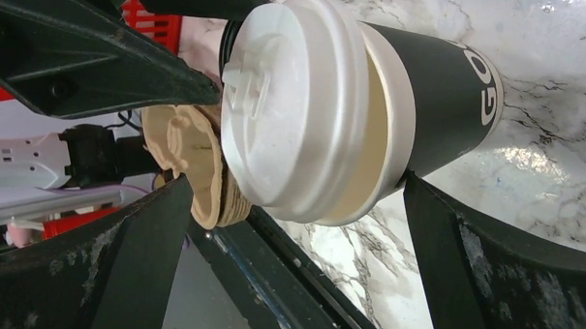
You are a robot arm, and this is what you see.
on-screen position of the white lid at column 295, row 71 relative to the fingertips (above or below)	above
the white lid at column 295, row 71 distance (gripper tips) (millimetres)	48
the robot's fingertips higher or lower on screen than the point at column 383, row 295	higher
